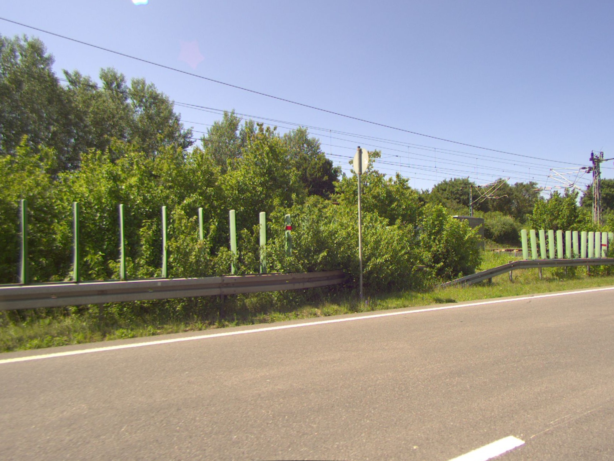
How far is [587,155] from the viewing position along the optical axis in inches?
1342

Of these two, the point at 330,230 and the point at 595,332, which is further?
the point at 330,230

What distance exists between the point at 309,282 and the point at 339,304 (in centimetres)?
79

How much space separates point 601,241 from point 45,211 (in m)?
23.1

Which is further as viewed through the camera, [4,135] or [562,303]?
[4,135]

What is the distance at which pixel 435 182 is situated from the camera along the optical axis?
65451 millimetres

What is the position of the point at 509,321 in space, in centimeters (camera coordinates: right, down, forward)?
(352, 152, 660)

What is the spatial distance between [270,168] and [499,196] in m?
63.8

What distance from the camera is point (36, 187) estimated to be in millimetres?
7829

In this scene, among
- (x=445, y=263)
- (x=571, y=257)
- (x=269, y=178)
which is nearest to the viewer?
(x=269, y=178)

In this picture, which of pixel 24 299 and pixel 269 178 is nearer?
pixel 24 299

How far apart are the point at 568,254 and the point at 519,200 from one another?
2394 inches

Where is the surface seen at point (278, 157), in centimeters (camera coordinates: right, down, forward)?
(-84, -208, 1123)

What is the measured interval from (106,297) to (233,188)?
522cm

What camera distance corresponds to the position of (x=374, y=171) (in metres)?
14.6

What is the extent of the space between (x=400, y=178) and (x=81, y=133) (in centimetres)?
3415

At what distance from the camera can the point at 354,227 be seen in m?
9.55

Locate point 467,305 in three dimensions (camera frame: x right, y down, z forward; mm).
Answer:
(3430, 1547, 8100)

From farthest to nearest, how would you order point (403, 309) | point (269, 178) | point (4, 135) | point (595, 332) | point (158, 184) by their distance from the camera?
point (4, 135)
point (269, 178)
point (158, 184)
point (403, 309)
point (595, 332)

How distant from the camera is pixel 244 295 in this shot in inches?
294

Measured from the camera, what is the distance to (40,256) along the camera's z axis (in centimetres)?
810

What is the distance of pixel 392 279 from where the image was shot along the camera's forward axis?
36.3 ft

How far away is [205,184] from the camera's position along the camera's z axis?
365 inches
